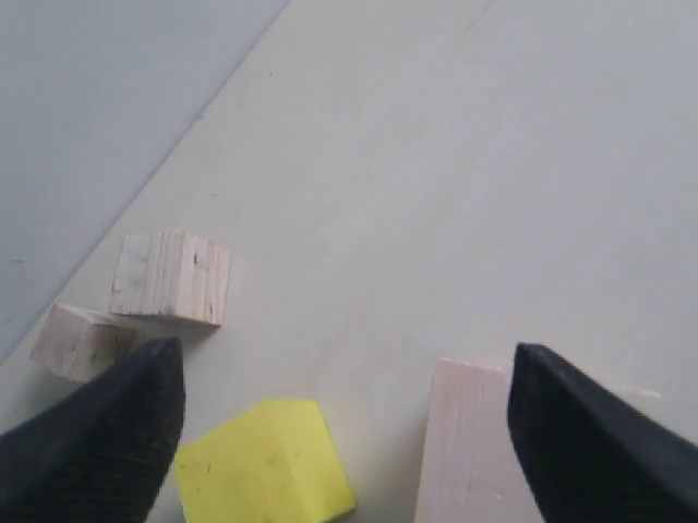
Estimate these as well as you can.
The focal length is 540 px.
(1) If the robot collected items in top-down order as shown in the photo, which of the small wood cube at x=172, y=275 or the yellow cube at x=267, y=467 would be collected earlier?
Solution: the small wood cube
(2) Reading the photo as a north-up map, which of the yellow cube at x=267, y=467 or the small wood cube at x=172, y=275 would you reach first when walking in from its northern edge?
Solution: the small wood cube
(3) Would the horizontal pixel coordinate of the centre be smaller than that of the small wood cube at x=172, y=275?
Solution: no
